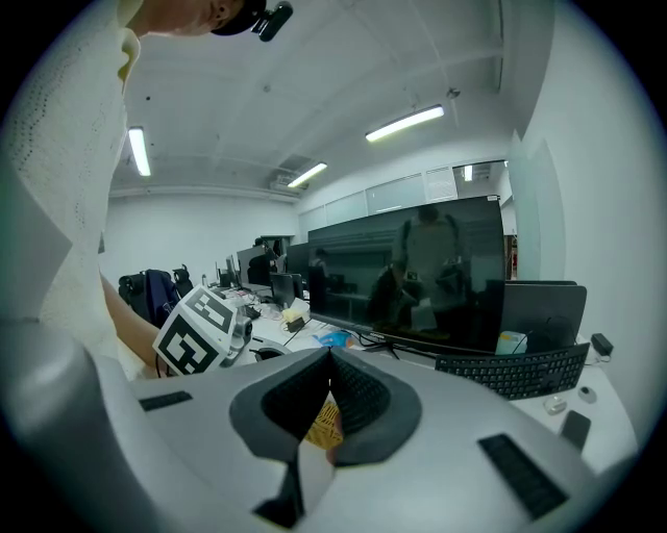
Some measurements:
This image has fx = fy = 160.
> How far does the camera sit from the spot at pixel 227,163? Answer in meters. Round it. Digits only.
2.78
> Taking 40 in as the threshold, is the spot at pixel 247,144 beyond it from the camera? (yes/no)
yes
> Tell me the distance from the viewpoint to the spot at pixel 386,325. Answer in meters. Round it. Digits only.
0.42
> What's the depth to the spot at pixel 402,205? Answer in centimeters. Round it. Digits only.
258
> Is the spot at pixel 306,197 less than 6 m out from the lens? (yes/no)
yes
